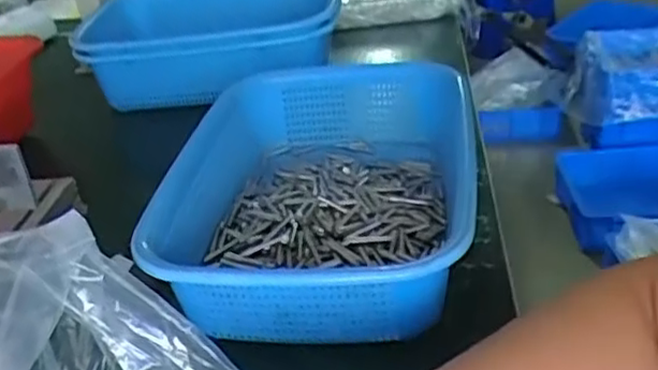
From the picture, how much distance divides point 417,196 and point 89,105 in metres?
0.702

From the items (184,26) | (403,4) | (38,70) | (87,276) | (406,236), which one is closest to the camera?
(87,276)

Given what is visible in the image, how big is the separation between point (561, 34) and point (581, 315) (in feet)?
8.249

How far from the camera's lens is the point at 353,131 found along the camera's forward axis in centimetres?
63.2

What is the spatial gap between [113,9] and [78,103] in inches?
11.21

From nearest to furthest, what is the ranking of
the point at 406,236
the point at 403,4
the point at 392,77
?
the point at 406,236
the point at 392,77
the point at 403,4

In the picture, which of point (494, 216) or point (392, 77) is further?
point (392, 77)

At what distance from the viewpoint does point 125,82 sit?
78.1 centimetres

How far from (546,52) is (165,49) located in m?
2.236

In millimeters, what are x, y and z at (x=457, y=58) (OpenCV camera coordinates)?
(191, -188, 1029)

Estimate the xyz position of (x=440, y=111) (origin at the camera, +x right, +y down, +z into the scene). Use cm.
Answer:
(9.7, -6.4, 60.1)

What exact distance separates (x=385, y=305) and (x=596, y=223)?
145.6cm

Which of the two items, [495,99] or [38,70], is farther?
[495,99]

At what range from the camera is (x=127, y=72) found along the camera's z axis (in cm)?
76.6

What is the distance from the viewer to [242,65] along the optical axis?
756 mm

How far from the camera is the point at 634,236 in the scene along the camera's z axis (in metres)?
1.352

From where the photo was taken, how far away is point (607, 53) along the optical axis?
2012mm

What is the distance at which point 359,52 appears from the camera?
100.4 centimetres

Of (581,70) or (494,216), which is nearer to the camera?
(494,216)

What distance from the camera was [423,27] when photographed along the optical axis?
39.52 inches

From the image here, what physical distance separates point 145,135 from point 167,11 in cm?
35.0

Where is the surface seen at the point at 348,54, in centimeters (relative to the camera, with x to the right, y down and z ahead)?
(2.8, -19.2, 101.5)

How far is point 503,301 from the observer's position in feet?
1.502
